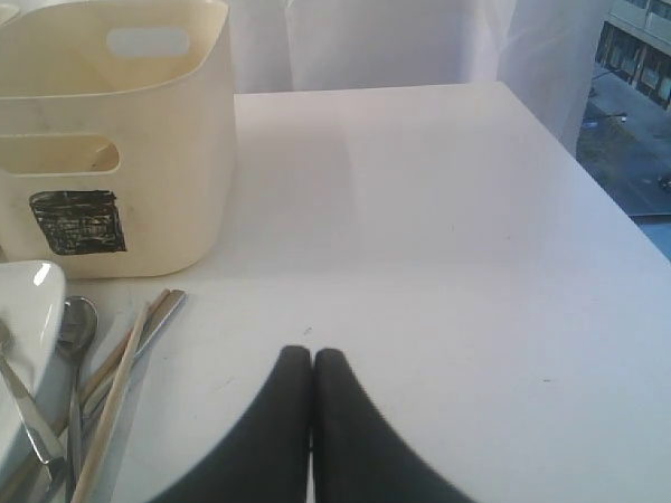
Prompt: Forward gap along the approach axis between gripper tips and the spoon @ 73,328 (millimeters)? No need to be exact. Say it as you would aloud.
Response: two hundred seven millimetres

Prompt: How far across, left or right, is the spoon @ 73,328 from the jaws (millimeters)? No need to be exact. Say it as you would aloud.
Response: left: one hundred forty-seven millimetres

